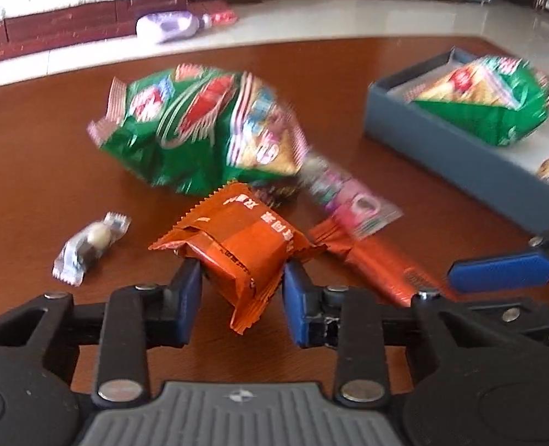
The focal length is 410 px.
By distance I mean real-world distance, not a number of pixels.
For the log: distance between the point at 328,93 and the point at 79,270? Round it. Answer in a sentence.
The distance separating the point at 328,93 and the point at 79,270 is roughly 27 cm.
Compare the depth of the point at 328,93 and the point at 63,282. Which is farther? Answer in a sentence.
Of the point at 328,93 and the point at 63,282, the one sitting further away is the point at 328,93.
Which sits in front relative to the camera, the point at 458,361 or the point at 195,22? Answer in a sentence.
Looking at the point at 458,361 and the point at 195,22, the camera sits closer to the point at 458,361.
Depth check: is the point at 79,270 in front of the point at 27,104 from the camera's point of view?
yes
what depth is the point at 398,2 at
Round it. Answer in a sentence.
The point at 398,2 lies at roughly 247 cm from the camera.
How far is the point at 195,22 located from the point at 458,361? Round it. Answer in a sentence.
The estimated distance from the point at 458,361 to the point at 195,22 is 180 cm.
